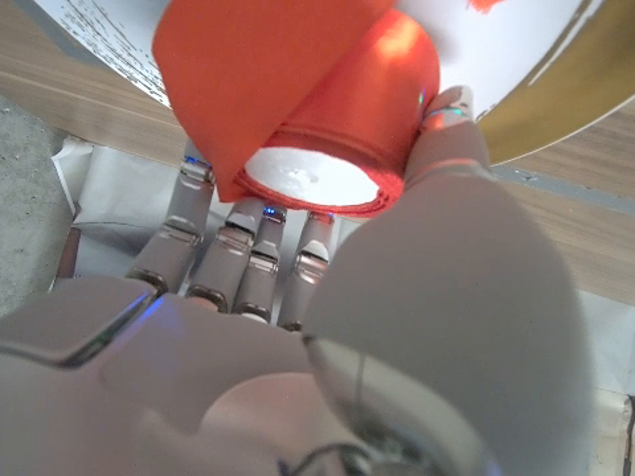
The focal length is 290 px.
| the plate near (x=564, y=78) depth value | 118 mm. |
